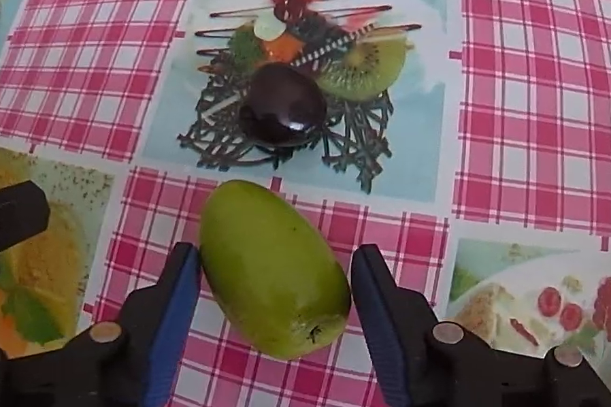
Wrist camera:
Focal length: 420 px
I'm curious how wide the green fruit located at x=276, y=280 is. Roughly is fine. around 3 cm
